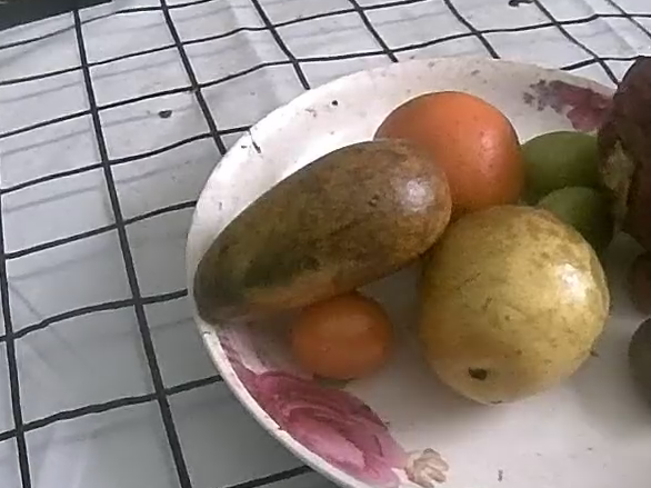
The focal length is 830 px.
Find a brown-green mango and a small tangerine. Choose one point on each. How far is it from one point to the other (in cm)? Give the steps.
Brown-green mango: at (324, 245), depth ≈ 21.5 cm
Small tangerine: at (341, 336), depth ≈ 23.5 cm
Difference across the image ≈ 2.4 cm
Depth difference = 23.5 − 21.5 = 2.0 cm
Straight-line distance = √(difference across the image² + depth difference²) = √(2.4² + 2.0²) = 3.1 cm
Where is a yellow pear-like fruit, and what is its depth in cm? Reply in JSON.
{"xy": [513, 302], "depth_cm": 20.8}
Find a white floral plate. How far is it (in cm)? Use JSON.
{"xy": [563, 472], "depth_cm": 22.7}
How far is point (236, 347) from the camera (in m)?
0.234
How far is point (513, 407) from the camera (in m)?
0.243
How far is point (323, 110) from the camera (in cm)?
30.0
